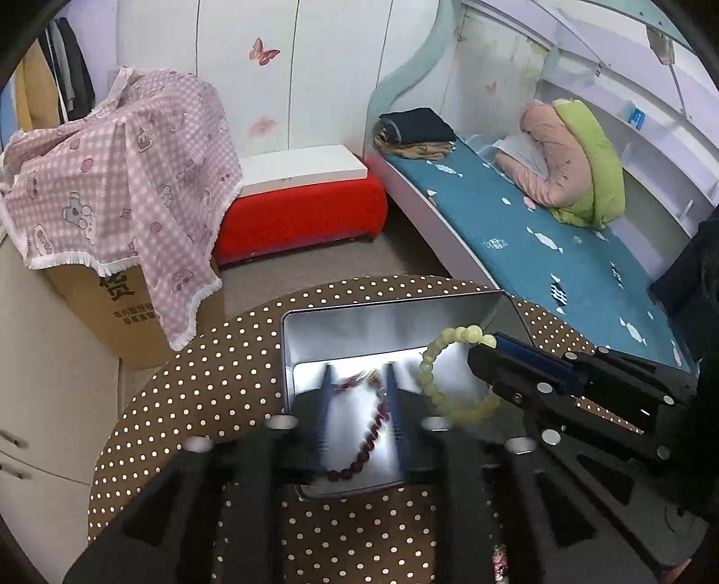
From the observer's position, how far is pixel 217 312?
36.70 inches

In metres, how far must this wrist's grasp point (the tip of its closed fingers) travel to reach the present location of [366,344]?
0.054

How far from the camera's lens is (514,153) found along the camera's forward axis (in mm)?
1068

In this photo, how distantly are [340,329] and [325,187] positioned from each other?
986 millimetres

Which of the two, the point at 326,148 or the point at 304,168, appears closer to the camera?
the point at 304,168

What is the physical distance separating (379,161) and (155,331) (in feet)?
3.770

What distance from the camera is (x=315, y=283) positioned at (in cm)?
115.9

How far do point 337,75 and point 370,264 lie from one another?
0.911 meters

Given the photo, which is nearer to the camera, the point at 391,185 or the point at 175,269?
the point at 175,269

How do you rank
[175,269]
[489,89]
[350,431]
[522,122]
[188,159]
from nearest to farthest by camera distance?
[350,431], [175,269], [188,159], [522,122], [489,89]

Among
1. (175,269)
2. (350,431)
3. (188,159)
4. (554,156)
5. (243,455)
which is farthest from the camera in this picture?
(554,156)

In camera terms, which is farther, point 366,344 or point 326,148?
point 326,148

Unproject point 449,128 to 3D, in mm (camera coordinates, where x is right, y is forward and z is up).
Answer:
(406, 1052, 793)

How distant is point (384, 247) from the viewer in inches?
53.16

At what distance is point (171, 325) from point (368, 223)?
94.9 centimetres

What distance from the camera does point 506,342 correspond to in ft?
0.428

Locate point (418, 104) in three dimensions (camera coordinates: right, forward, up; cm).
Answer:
(28.9, 113.4, 99.9)

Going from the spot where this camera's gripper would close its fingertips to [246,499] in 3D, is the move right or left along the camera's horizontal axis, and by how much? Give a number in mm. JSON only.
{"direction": "left", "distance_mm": 25}

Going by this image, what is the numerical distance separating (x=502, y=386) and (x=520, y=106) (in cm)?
197.2

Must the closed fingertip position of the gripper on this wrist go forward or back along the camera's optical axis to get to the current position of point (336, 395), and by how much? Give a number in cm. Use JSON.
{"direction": "forward", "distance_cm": 4.8}

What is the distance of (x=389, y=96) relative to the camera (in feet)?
3.456

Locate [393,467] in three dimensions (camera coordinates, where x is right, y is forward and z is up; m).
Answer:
(0.020, 0.153, -0.106)

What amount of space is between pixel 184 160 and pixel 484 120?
1587 mm

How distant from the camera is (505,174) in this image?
115.0 centimetres

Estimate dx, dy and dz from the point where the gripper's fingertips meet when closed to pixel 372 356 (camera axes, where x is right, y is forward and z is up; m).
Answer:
(0.009, 0.069, -0.006)

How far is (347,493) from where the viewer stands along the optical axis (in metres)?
0.093

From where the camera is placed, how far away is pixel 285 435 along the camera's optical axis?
7.3 cm
